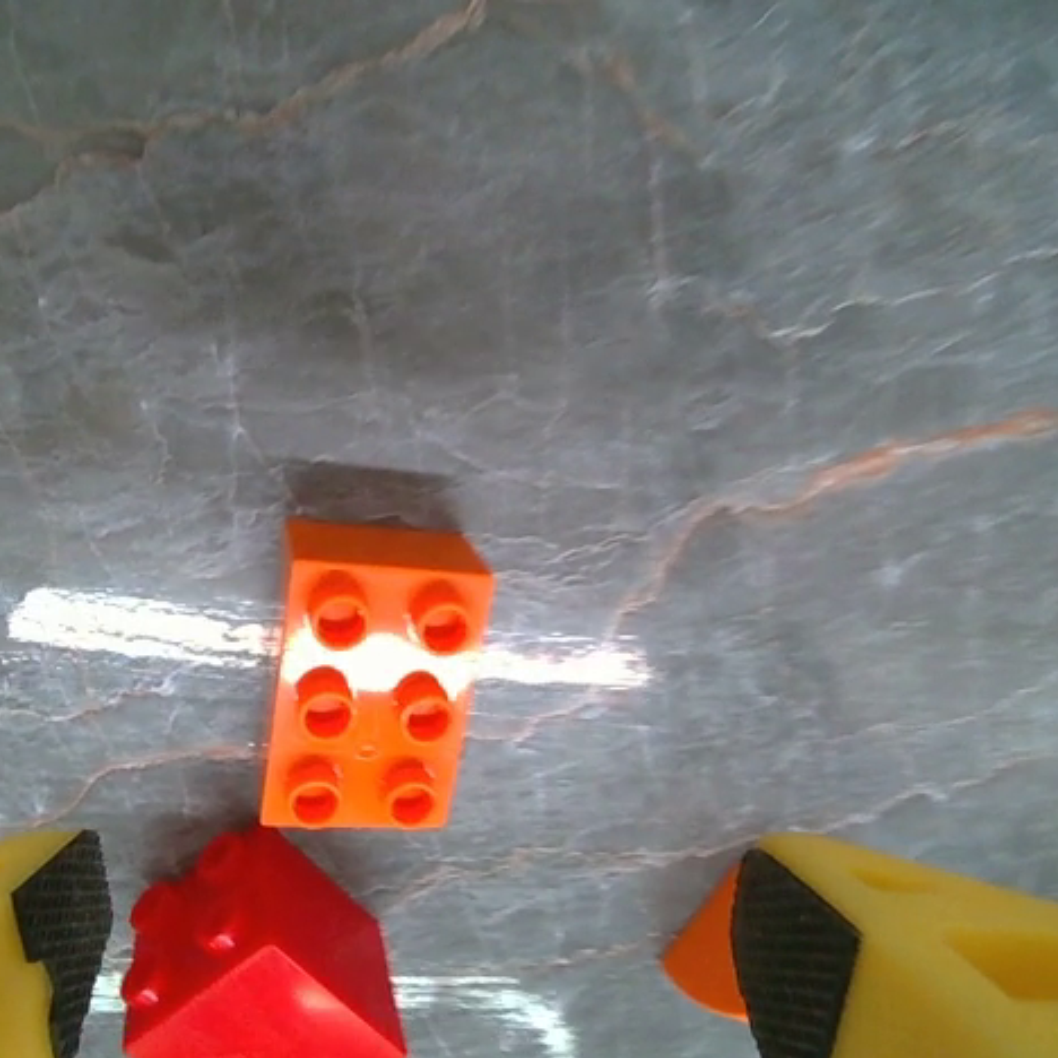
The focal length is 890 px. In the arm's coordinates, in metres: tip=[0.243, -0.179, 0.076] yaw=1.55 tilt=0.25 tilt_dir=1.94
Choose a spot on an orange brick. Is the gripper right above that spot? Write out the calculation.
Orange brick: at (376, 674)
Spot straight below the gripper: (351, 666)
Gap right in the image ~ 0.004 m
Gap up in the image ~ -0.002 m
Image right, in the arm's axes = (cos(yaw), sin(yaw)) = (cos(1.55), sin(1.55)) = (0.021, 1.000)
Image up, in the arm's axes = (-sin(yaw), cos(yaw)) = (-1.000, 0.021)
Move = gap right * image right + gap up * image up = 0.004 * (0.021, 1.000) + (-0.002) * (-1.000, 0.021) = (0.002, 0.004) m
Goal = tip + move = (0.243, -0.179) + (0.002, 0.004) = (0.245, -0.175) m
Length of the move = sqrt(0.002**2 + 0.004**2) = 0.004 m
Lined up (within 0.02 m)? 0.004 < 0.02, so yes
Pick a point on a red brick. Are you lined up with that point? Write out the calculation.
Red brick: at (261, 982)
Spot straight below the gripper: (351, 666)
Gap right in the image ~ -0.018 m
Gap up in the image ~ -0.049 m
Image right, in the arm's axes = (cos(yaw), sin(yaw)) = (cos(1.55), sin(1.55)) = (0.021, 1.000)
Image up, in the arm's axes = (-sin(yaw), cos(yaw)) = (-1.000, 0.021)
Move = gap right * image right + gap up * image up = -0.018 * (0.021, 1.000) + (-0.049) * (-1.000, 0.021) = (0.049, -0.019) m
Goal = tip + move = (0.243, -0.179) + (0.049, -0.019) = (0.292, -0.198) m
Length of the move = sqrt(0.049**2 + (-0.019)**2) = 0.053 m
Lined up (within 0.02 m)? 0.053 >= 0.02, so no
